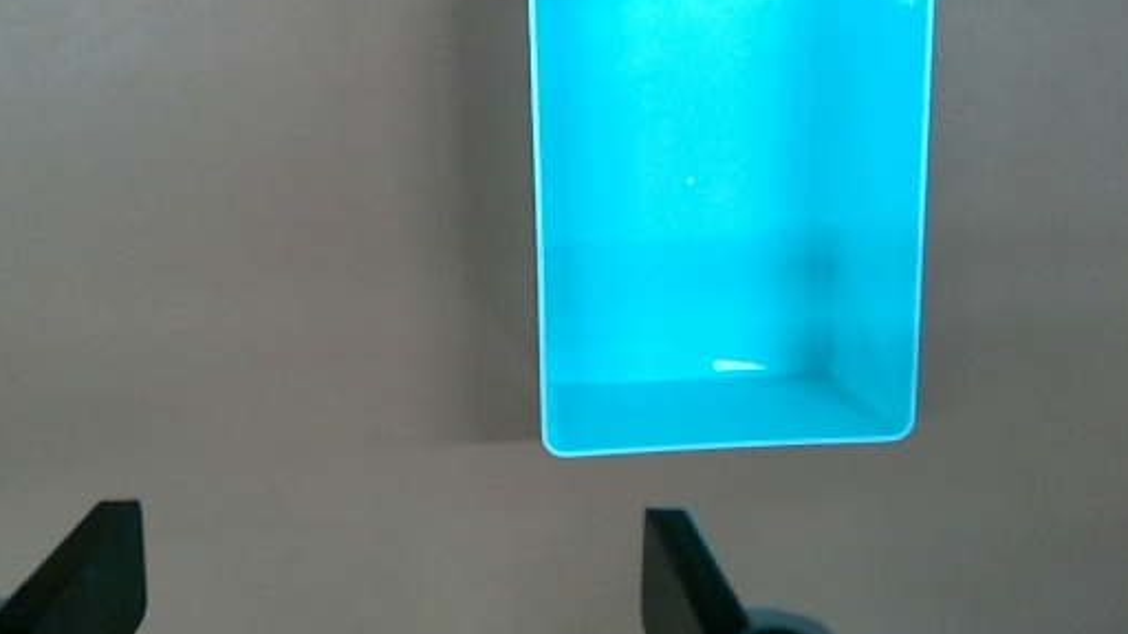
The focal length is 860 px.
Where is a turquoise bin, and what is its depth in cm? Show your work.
Position in the image: (732, 84)
Edge pixels: (537, 197), (924, 185)
Span in the image = √((924 - 537)² + (197 - 185)²) = 387 px
Physical span ≈ 25.0 cm
Distance from the camera = focal length · physical span / span in the image = 860 · 25.0 / 387 = 55.6 cm
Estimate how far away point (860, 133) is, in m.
0.58
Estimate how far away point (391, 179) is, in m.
0.62
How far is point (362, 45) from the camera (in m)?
0.60
